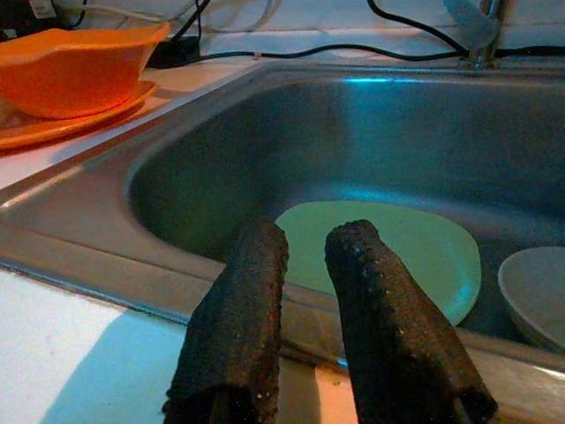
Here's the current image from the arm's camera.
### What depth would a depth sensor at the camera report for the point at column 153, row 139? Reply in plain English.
Around 26.8 centimetres.

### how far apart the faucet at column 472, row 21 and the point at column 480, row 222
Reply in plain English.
Around 22.1 centimetres, point to point.

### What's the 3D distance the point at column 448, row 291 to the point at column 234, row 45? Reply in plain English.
Looks like 45.3 centimetres.

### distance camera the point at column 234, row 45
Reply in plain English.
Its depth is about 54.3 centimetres.

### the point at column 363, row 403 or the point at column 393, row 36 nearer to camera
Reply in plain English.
the point at column 363, row 403

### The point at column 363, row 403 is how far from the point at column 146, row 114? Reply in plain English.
approx 31.6 centimetres

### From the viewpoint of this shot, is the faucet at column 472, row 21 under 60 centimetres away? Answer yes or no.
yes

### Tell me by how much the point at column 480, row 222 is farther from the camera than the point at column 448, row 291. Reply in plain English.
Roughly 9.1 centimetres.

